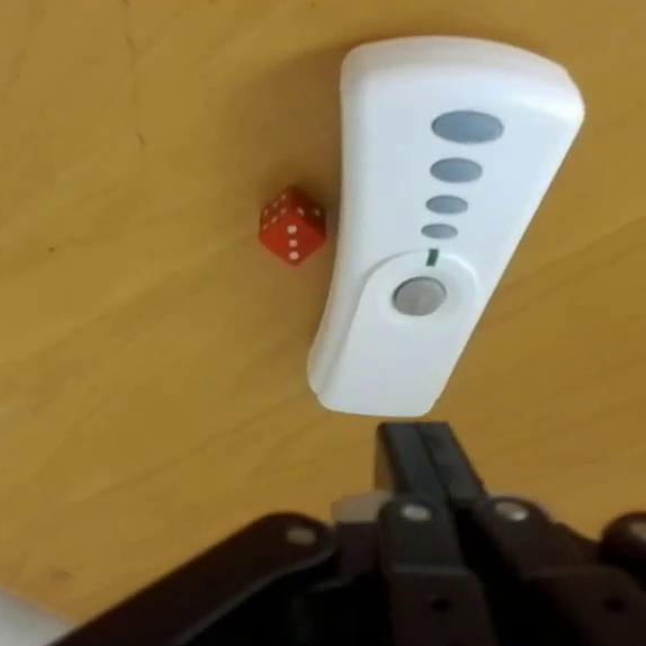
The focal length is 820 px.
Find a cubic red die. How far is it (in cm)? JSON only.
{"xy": [293, 225], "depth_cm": 24.5}
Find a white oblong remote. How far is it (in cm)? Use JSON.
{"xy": [438, 217], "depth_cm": 21.9}
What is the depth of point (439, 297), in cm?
23.8
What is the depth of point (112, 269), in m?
0.28
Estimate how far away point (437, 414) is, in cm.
33.0
